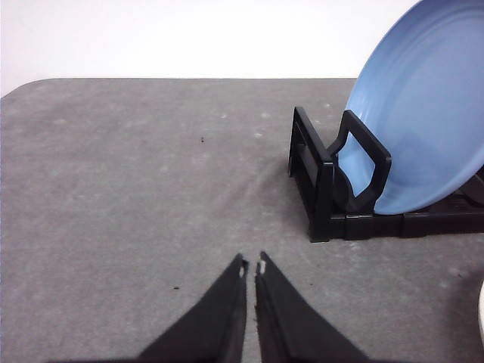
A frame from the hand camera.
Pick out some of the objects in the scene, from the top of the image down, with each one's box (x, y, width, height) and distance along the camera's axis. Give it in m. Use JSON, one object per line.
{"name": "blue plate", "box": [339, 0, 145, 215], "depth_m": 0.322}
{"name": "black dish rack", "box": [288, 107, 196, 135], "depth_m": 0.307}

